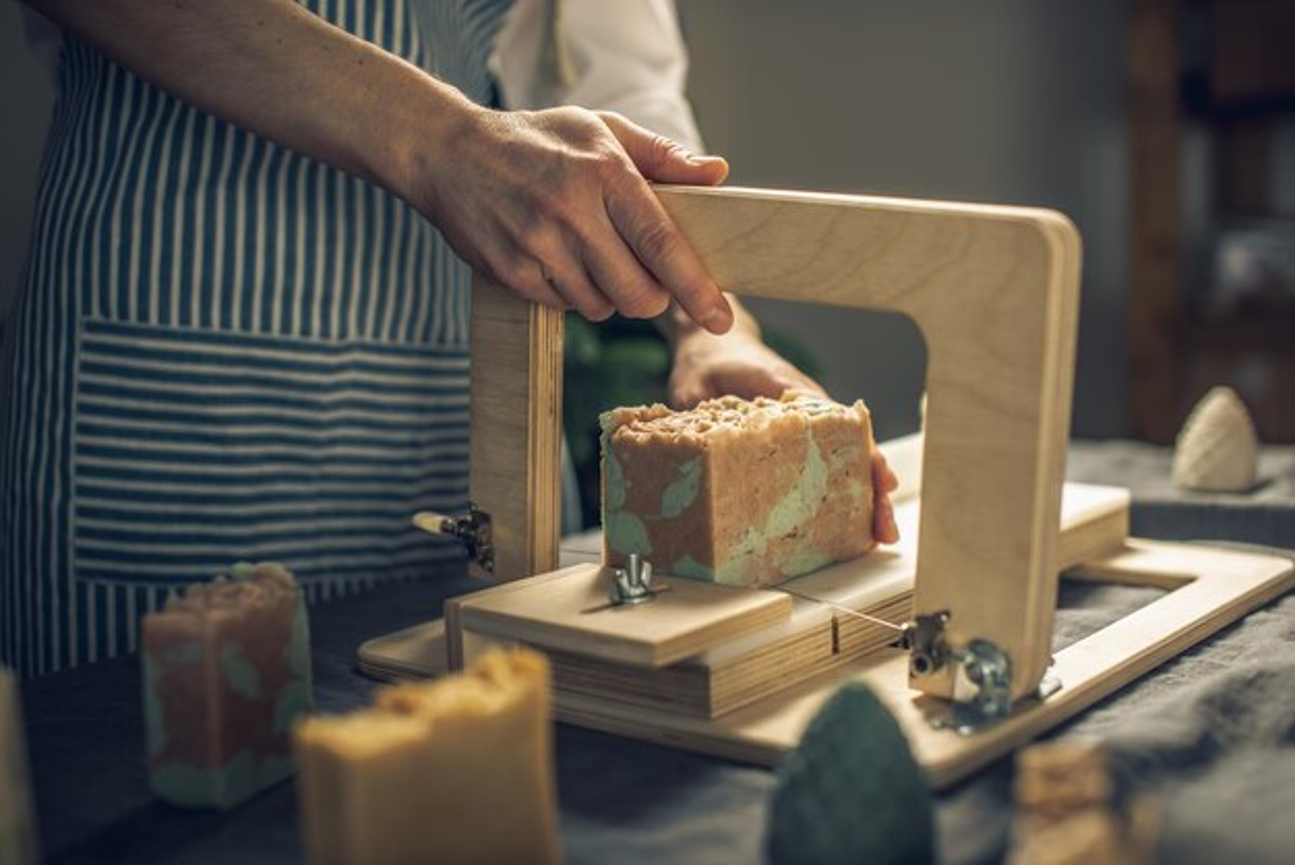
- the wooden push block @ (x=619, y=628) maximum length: 14.4 centimeters.
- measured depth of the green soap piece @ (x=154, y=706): 94.8 centimeters.
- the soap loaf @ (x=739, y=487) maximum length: 12.9 centimeters.
